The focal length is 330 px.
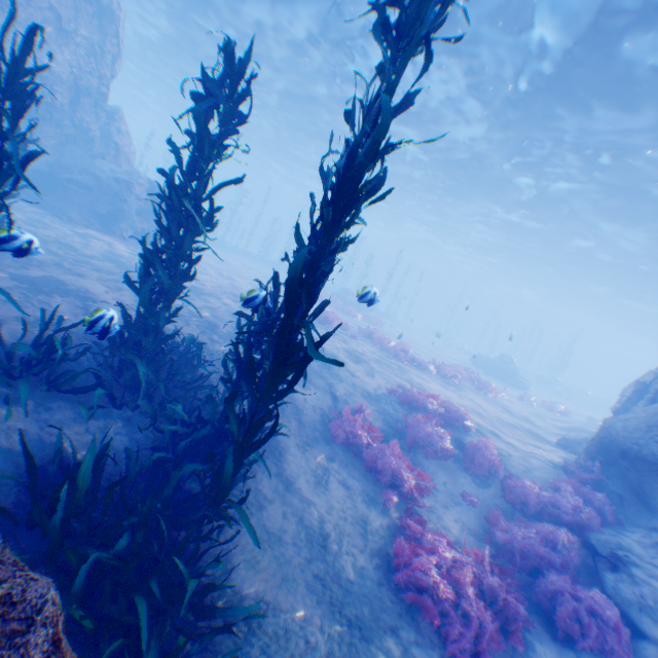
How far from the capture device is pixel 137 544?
352 cm

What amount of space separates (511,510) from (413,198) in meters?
32.0

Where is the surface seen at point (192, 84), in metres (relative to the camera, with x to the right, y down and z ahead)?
(-12.31, -22.07, 29.73)

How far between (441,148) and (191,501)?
78.9ft

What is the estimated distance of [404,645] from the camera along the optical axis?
443 cm

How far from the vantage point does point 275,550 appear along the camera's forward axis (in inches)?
194

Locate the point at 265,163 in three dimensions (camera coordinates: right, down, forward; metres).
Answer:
(-9.18, -23.97, 47.78)

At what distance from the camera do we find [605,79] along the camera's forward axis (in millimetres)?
11773

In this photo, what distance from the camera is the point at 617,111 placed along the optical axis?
42.2ft

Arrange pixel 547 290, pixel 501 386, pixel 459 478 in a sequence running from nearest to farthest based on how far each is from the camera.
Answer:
pixel 459 478 → pixel 501 386 → pixel 547 290

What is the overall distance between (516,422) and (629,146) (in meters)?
13.0

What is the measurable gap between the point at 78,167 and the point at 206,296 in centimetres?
965

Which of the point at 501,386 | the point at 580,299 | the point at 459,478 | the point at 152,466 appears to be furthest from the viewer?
the point at 580,299

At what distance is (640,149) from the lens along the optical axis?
1426 centimetres

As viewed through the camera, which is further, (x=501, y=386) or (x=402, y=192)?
(x=402, y=192)

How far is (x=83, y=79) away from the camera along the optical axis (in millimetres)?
14461

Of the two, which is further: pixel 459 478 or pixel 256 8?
pixel 256 8

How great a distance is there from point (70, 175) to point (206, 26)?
12.9 metres

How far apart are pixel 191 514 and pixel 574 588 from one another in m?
6.55

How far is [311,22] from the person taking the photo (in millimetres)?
15383

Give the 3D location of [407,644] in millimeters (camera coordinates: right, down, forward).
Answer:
(1067, 4276, 4465)

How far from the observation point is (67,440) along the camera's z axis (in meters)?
4.40

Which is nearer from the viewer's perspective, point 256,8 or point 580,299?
point 256,8
